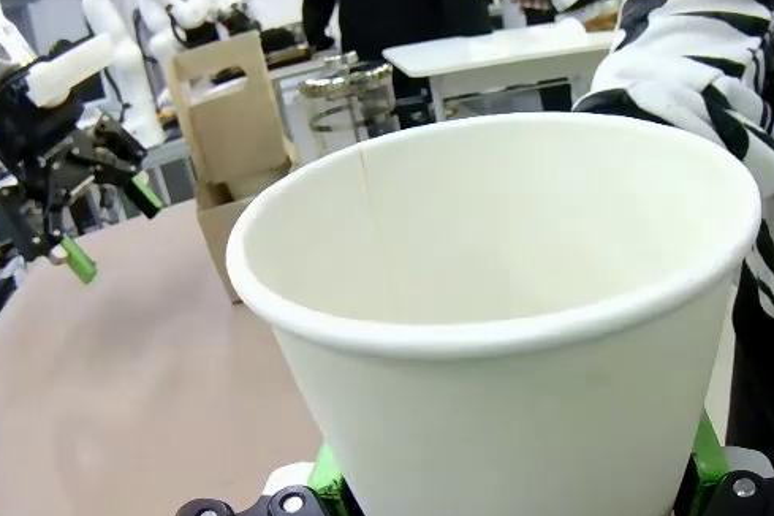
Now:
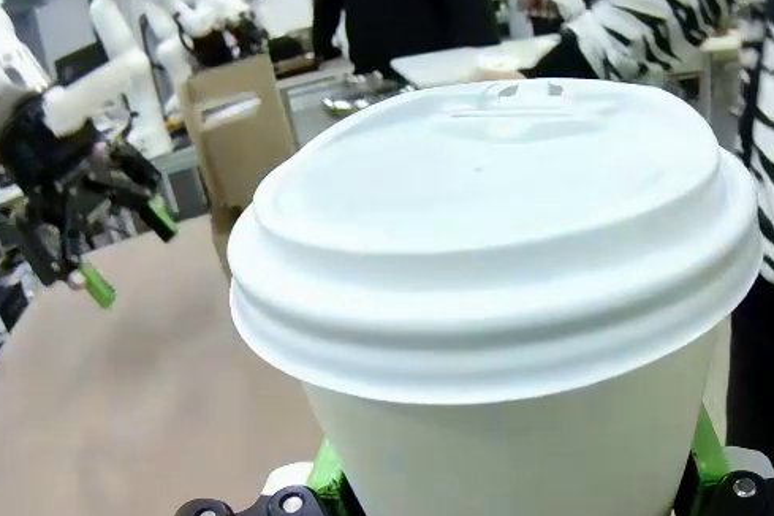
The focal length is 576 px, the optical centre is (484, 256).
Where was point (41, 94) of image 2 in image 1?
[26, 67]
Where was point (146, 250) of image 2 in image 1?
[132, 231]
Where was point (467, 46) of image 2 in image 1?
[459, 36]
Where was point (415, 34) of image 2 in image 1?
[407, 24]
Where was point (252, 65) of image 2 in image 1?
[240, 42]
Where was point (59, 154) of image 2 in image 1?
[42, 128]
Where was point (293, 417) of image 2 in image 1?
[275, 389]
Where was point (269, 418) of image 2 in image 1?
[251, 391]
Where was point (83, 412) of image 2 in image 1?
[65, 390]
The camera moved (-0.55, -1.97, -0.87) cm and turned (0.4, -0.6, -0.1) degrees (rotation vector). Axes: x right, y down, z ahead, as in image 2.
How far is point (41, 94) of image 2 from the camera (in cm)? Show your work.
Match in image 1: (26, 67)
Lens distortion: too large to triangulate
Estimated depth ≈ 33.2 cm
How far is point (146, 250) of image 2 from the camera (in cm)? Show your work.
Match in image 1: (132, 231)
Lens distortion: too large to triangulate
Estimated depth ≈ 71.6 cm
